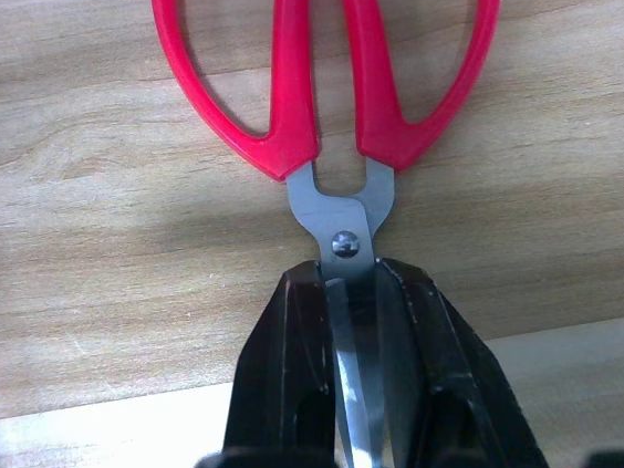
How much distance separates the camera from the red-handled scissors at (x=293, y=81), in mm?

109 millimetres.

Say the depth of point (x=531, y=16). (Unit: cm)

11.5 centimetres.

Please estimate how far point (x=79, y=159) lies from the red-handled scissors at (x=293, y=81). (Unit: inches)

2.4 inches.

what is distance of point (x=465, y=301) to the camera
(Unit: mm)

107 millimetres.

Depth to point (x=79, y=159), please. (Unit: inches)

4.5 inches.

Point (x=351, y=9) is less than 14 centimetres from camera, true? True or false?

True.

